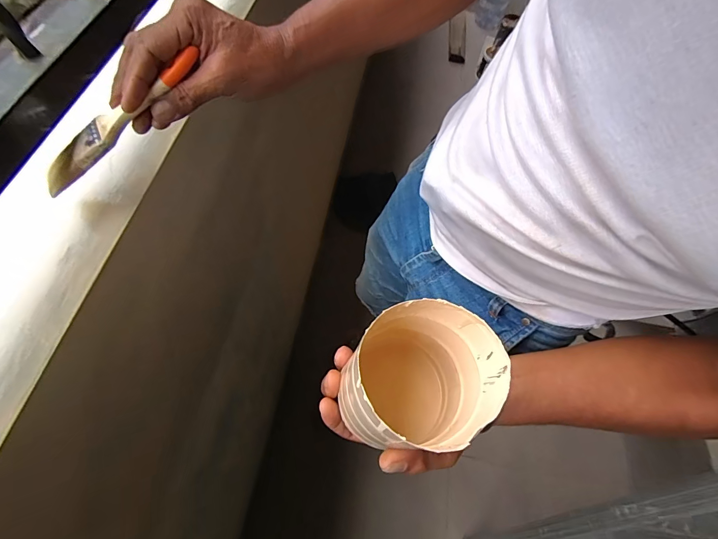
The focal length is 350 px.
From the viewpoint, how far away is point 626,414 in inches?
11.71

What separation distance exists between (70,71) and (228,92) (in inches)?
5.20

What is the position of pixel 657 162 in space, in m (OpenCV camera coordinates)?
(0.163, -0.059, 0.192)

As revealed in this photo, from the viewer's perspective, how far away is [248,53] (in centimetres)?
28.6

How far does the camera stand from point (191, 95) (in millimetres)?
287

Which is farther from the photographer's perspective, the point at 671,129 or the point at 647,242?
the point at 647,242

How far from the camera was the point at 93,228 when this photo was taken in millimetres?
330

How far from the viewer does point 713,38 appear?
154 millimetres

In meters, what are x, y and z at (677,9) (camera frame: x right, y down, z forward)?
(0.146, -0.119, 0.160)

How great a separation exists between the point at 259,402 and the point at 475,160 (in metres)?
1.08

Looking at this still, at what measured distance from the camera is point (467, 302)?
0.41 m

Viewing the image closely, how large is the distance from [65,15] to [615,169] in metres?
0.44

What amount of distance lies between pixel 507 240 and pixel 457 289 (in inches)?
4.92

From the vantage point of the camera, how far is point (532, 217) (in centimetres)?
28.1

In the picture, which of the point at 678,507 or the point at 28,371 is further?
the point at 678,507

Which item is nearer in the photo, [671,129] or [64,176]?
[671,129]

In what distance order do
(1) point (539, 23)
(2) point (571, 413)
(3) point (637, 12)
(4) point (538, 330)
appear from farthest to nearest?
(4) point (538, 330)
(2) point (571, 413)
(1) point (539, 23)
(3) point (637, 12)

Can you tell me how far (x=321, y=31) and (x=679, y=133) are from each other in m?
0.28

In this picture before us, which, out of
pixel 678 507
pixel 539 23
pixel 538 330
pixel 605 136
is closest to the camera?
pixel 605 136

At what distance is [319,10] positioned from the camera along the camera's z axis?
1.012ft

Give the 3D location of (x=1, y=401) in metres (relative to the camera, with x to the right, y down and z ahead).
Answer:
(-0.261, 0.097, 0.258)

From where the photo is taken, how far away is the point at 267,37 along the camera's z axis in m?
0.30
